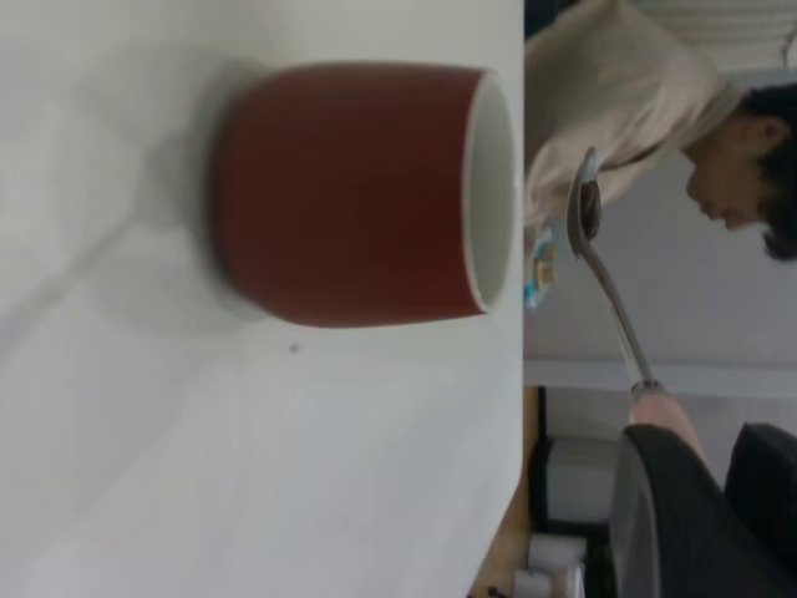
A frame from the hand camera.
The real width of the red cup at x=361, y=192 is roughly 0.114m.
When the red cup at x=361, y=192 and the person at x=622, y=111 are compared by distance to the camera, the closer is the red cup.
Straight-line distance, the person at x=622, y=111 to the red cup at x=361, y=192: 0.808m.
